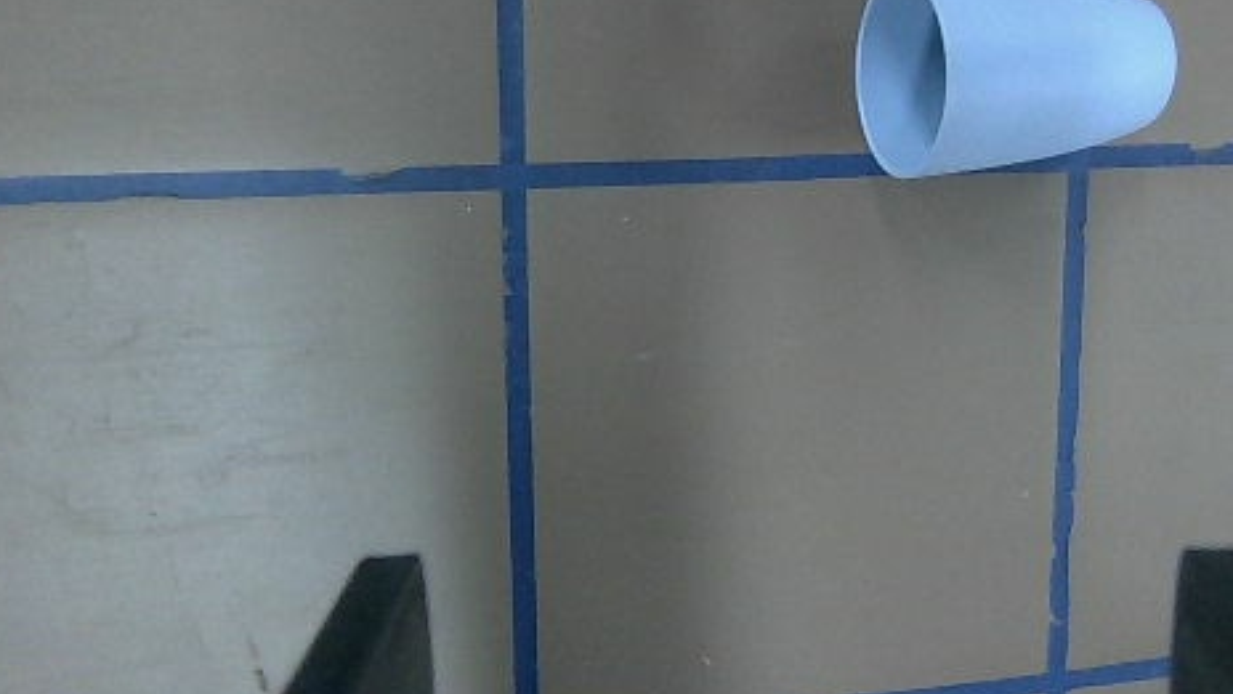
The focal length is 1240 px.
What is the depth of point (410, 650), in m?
0.136
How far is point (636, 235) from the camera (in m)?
0.491
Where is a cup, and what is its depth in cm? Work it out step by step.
Position in the image: (981, 67)
Opposite edges: (856, 73), (1175, 73)
Size in the image = 1175 - 856 = 319 px
True size: about 12.0 cm
Distance = focal length * true size / size in the image = 1240 * 12.0 / 319 = 46.6 cm
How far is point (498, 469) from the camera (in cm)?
49.3
